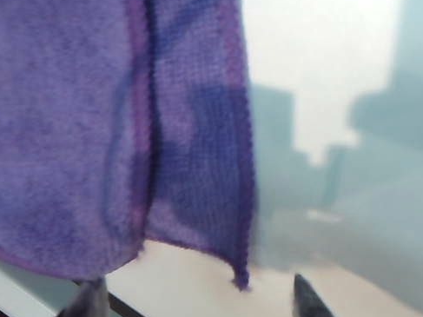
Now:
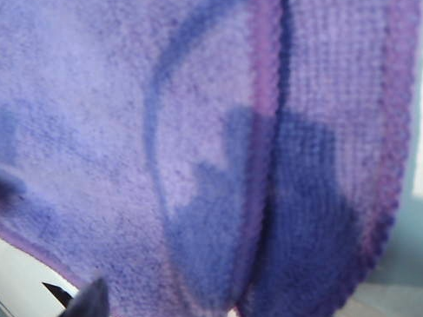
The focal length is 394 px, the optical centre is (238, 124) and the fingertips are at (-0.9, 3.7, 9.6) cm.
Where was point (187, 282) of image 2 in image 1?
[94, 218]
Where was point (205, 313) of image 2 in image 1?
[112, 240]
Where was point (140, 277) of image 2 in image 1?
[52, 228]
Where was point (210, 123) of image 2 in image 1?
[100, 70]
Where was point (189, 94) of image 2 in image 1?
[81, 46]
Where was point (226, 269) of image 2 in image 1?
[126, 196]
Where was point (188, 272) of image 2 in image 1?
[94, 209]
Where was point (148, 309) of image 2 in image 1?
[61, 253]
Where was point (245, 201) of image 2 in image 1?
[135, 132]
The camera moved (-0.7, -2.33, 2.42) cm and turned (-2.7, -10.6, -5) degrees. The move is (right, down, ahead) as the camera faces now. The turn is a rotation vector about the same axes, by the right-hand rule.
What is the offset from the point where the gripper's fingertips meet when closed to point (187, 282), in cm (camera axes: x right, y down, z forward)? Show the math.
Match in image 1: (94, 218)
Lens distortion: small
Corrected for the turn = (94, 218) rotated by (2.7, 10.6, 5) degrees = (167, 185)
Disparity in y = 185 - 282 = -97 px
Pixels from centre = 185 - 124 = 61 px
Depth = (focal length × move down - pixels from centre × move ahead) / disparity = (394 × (-2.33) - 61 × 2.42) / (-97) = (-918.02 - 147.62) / (-97) = -1065.64 / (-97) = 11.0 cm
Right of the camera = (x - centre x) × depth / focal length = (187 - 238) × 11.0 / 394 = -1.4 cm
Down from the camera = (y - centre y) × depth / focal length = (282 - 124) × 11.0 / 394 = 4.4 cm
Offset = (right, down, depth) - fingertips = (-1.4, 4.4, 11.0) - (-0.9, 3.7, 9.6) = (-0.5, 0.7, 1.4) cm
Is that point where the fingertips would close? maybe
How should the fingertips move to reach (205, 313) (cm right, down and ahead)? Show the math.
Match in image 1: (112, 240)
Lens distortion: small
Corrected for the turn = (112, 240) rotated by (2.7, 10.6, 5) degrees = (181, 208)
Disparity in y = 208 - 313 = -105 px
Pixels from centre = 208 - 124 = 84 px
Depth = (focal length × move down - pixels from centre × move ahead) / disparity = (394 × (-2.33) - 84 × 2.42) / (-105) = (-918.02 - 203.28) / (-105) = -1121.3 / (-105) = 10.7 cm
Right of the camera = (x - centre x) × depth / focal length = (205 - 238) × 10.7 / 394 = -0.9 cm
Down from the camera = (y - centre y) × depth / focal length = (313 - 124) × 10.7 / 394 = 5.1 cm
Offset = (right, down, depth) - fingertips = (-0.9, 5.1, 10.7) - (-0.9, 3.7, 9.6) = (0.0, 1.4, 1.1) cm
Is that point where the fingertips would close? maybe
